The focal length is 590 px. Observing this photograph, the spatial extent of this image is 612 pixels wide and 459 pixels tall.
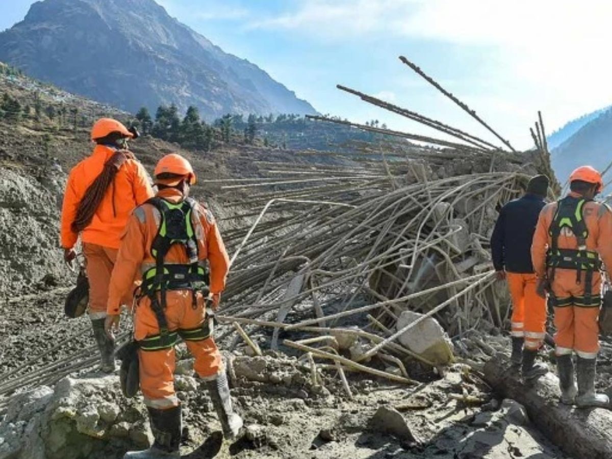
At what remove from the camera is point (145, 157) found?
2484 cm

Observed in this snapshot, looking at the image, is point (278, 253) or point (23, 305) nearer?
point (278, 253)

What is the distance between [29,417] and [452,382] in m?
3.11

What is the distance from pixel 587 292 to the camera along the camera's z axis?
402cm

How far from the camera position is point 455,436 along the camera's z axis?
382 cm

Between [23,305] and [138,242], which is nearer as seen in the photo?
[138,242]

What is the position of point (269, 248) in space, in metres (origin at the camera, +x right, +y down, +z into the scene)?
(-0.42, 0.22, 6.82)

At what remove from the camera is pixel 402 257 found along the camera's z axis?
6.21 metres

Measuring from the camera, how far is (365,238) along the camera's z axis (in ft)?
22.5

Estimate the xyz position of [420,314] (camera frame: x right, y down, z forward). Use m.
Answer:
(1.02, 0.76, 5.23)

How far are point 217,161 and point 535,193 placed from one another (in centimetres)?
3028

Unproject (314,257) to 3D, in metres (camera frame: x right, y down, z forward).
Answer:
(0.10, 0.33, 6.76)

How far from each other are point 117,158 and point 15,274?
10393 millimetres

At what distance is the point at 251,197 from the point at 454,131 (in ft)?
9.44

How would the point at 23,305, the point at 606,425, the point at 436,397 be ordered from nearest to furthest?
the point at 606,425 < the point at 436,397 < the point at 23,305

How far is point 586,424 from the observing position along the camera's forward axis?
382 centimetres

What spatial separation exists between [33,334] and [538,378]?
7.09m

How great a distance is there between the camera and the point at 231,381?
4125 mm

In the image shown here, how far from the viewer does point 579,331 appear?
13.4ft

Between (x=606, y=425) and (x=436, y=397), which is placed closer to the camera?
(x=606, y=425)

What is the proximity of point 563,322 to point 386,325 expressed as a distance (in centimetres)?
234

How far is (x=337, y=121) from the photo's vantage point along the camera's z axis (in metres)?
7.89

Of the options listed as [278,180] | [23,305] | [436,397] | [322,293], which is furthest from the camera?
[23,305]
